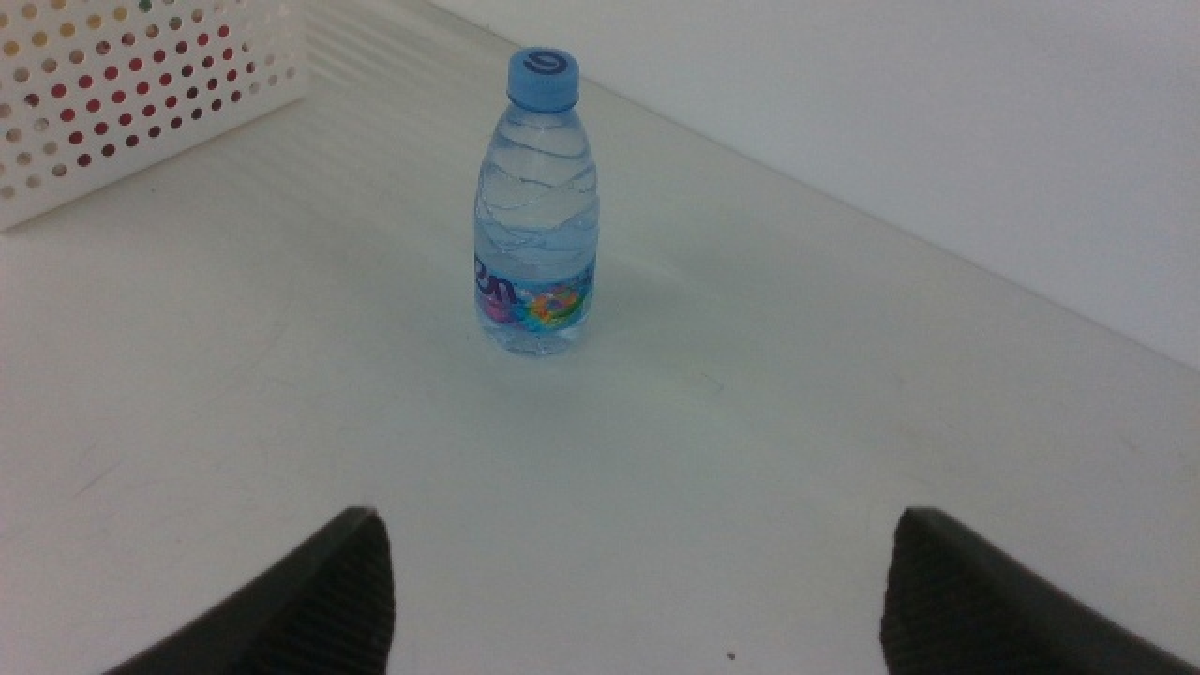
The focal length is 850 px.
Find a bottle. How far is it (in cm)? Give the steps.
Position in the image: (539, 212)
Endpoints: (475, 201), (599, 201)
Apparent size = 599 - 475 = 124 px
Actual size ~ 6.2 cm
Distance = focal length * actual size / apparent size = 850 * 6.2 / 124 = 42.5 cm
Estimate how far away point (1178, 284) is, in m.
0.501
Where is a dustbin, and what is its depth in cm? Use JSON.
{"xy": [130, 85], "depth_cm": 53.6}
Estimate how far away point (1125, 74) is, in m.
0.455
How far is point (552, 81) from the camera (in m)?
0.375
